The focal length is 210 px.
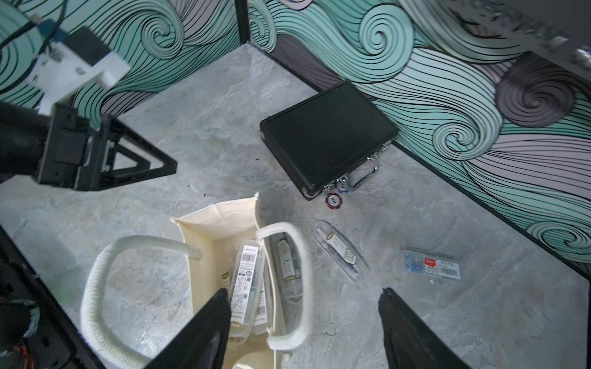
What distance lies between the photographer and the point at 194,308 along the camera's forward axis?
0.861 feet

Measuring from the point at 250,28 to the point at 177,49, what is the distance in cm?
26.1

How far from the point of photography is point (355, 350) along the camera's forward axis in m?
0.375

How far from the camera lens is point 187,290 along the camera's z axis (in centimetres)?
37.9

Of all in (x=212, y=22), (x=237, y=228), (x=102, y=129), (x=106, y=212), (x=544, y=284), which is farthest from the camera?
(x=212, y=22)

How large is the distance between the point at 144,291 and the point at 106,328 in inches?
11.03

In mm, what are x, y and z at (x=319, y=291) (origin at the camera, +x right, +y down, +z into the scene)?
(40, 200, 408)

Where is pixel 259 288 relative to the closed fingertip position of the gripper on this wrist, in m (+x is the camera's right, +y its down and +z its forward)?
(-0.065, 0.108, 0.236)

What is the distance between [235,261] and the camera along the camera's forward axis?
1.243 feet

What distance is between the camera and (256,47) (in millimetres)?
726

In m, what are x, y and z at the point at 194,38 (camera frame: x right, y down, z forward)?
(-0.313, -0.401, 0.617)

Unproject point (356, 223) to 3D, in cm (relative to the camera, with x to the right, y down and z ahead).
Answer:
(13.4, 8.7, 48.2)

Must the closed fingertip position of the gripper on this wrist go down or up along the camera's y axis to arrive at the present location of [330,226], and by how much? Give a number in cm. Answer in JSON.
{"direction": "down", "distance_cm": 4.1}

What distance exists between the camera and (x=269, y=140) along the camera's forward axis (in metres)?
0.487

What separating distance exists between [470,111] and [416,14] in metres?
0.231

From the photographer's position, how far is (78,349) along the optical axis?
32.7cm

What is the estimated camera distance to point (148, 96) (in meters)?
0.599

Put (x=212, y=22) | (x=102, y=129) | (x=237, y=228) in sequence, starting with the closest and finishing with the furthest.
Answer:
(x=102, y=129), (x=237, y=228), (x=212, y=22)

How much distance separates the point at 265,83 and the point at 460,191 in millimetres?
651

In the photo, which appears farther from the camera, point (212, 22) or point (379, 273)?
point (212, 22)

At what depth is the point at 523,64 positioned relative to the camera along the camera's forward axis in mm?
377

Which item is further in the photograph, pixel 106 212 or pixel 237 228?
pixel 106 212

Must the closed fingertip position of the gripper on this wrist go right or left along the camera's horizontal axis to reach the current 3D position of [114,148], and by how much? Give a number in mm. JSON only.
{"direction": "left", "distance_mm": 173}

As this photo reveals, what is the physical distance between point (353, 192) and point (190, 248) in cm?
37.6

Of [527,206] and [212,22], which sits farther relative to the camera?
[212,22]

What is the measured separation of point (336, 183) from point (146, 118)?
1.677ft

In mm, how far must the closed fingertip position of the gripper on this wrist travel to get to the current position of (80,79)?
276
